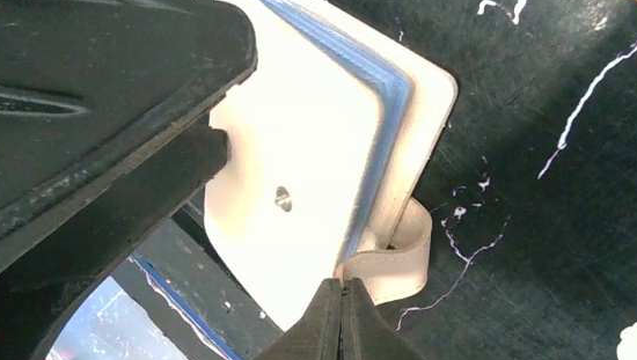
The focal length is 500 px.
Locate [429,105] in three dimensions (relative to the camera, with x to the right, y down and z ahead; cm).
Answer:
(3.0, -2.0, 13.5)

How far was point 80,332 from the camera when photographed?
0.524m

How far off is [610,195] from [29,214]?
12.2cm

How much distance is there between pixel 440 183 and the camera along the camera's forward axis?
0.148 metres

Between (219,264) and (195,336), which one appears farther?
(195,336)

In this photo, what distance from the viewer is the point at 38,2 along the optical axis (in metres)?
0.091

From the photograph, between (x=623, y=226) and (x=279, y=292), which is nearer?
(x=623, y=226)

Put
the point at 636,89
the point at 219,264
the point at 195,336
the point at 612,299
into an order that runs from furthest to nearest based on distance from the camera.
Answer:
the point at 195,336 → the point at 219,264 → the point at 612,299 → the point at 636,89

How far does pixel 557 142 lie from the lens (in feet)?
0.393

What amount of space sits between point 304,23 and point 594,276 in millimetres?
103

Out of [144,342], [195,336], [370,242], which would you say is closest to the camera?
[370,242]

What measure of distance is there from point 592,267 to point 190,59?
111 mm

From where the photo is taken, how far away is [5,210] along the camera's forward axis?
0.082 metres

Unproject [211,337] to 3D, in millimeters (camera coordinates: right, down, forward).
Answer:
(-66, 98, 308)

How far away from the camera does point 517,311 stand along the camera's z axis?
0.489ft

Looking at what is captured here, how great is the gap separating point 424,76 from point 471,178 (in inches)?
1.24

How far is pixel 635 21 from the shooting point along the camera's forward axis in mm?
100

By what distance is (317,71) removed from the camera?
134mm

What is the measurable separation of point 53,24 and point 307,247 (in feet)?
0.295

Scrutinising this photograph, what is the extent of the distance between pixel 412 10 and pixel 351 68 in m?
0.022

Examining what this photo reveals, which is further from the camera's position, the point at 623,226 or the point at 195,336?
the point at 195,336

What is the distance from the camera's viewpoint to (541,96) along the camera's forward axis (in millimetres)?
118

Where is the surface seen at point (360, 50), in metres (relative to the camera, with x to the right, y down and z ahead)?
(0.012, -0.034, 0.136)
